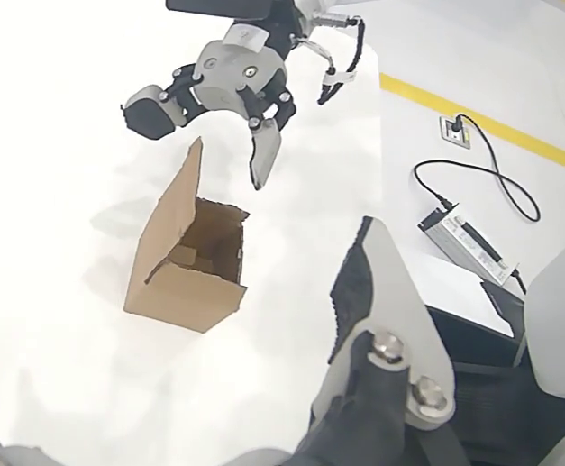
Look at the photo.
For this photo, is pixel column 533, row 37 or the grey power adapter seen at column 463, row 237 closer to the camera? Reply in plain English. The nearer one is the grey power adapter seen at column 463, row 237.
camera to pixel column 456, row 34 distance pls
Give it in inches. Reply in plain English. Somewhere near 91.5 inches.
Of the two, pixel column 377, row 198 and pixel column 559, row 78, which is closest to the camera? Reply in plain English. That would be pixel column 377, row 198.
Tell me how far into the scene pixel column 156, row 271 sits, measured from the camera. Give it in inches. Reply in plain English. It's about 12.7 inches away.
Estimate how far from the lens pixel column 152, row 399 is. Give it in inches. Reply in plain English. 14.1 inches or so.
i need the depth for pixel column 273, row 101
Give it in inches. Reply in plain English. Approximately 13.8 inches.
